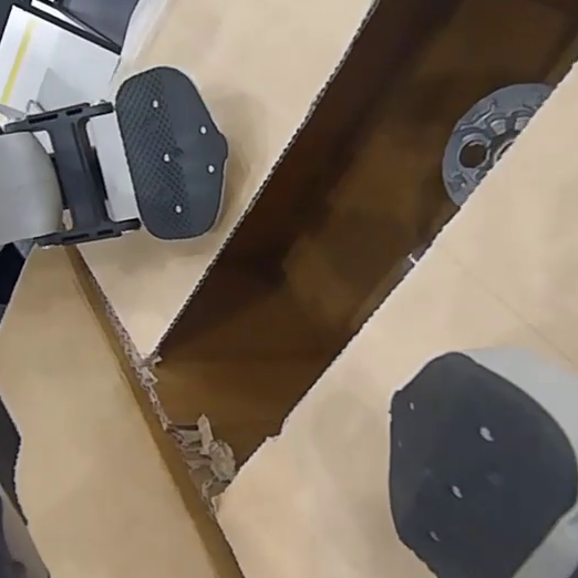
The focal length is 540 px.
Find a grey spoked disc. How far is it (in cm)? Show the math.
Position in the image: (484, 143)
Edges: (443, 183), (524, 83)
Size in pixels = sqrt((524 - 443)^2 + (183 - 83)^2) = 129 px
Real size: about 5.4 cm
Distance = focal length * real size / size in pixels = 540 * 5.4 / 129 = 22.6 cm
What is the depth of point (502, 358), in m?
0.09
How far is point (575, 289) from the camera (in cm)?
11.1
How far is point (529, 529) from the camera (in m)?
0.07
